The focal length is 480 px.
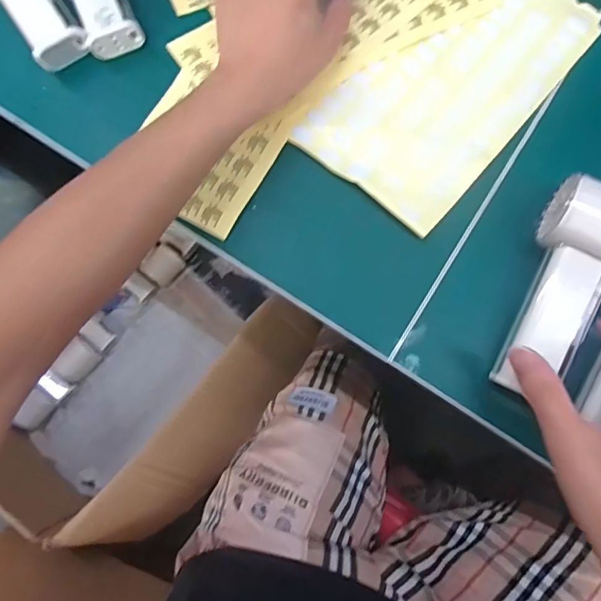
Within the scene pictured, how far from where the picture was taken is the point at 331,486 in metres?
0.507

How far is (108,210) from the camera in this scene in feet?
0.880

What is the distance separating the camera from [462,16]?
367mm

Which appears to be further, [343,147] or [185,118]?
[343,147]

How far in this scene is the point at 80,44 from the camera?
0.371m

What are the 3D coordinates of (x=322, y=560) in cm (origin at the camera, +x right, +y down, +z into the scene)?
(2.2, 24.2, 46.8)

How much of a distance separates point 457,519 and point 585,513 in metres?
0.345

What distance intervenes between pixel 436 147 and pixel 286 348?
0.391m

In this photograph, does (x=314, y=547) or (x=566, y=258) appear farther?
(x=314, y=547)

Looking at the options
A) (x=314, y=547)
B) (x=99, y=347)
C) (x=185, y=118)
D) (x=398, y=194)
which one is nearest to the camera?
(x=185, y=118)

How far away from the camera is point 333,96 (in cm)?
35.8

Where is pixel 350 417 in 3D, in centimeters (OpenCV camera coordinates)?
(5.7, 12.8, 54.0)

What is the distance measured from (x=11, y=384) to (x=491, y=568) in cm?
48.0

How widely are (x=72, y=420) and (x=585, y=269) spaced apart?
0.831 m

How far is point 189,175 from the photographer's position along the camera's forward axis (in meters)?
0.296

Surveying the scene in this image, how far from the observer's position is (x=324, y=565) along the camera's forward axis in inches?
18.41

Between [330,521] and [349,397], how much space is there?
126 millimetres

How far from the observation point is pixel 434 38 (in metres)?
0.364

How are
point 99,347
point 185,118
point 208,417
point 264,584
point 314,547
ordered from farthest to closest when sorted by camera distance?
1. point 99,347
2. point 208,417
3. point 314,547
4. point 264,584
5. point 185,118

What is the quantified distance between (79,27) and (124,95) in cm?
6.1

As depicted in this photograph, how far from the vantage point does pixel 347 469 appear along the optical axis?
51.9 cm

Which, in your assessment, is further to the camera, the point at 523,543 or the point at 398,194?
the point at 523,543

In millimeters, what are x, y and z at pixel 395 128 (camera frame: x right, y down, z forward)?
(72, -130, 350)
